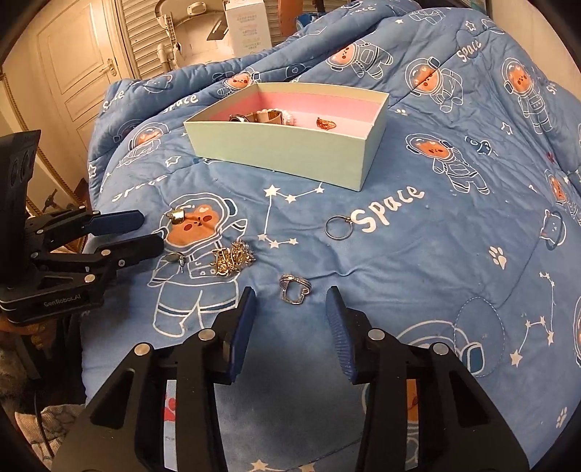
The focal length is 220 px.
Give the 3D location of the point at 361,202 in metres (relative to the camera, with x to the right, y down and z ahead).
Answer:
(0.055, -0.024, 0.166)

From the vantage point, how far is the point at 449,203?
0.155 m

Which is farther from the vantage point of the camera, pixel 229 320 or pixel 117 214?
pixel 117 214

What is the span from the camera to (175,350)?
69 millimetres

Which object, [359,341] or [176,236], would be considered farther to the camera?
[176,236]

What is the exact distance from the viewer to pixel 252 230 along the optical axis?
157 millimetres

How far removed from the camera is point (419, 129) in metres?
0.245

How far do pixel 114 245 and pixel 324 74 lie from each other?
0.390m

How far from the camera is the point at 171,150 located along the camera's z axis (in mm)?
253

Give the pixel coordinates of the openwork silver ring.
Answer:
(295, 287)

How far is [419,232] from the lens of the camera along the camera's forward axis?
142 mm

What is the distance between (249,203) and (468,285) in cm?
17.6

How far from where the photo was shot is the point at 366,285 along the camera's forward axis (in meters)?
0.123

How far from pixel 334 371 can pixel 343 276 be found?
0.057 metres

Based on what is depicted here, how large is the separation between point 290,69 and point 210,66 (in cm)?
15.6

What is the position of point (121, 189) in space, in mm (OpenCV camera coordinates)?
(-205, -54, 210)

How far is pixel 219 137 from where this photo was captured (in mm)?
203

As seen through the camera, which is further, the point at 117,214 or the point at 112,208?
the point at 112,208
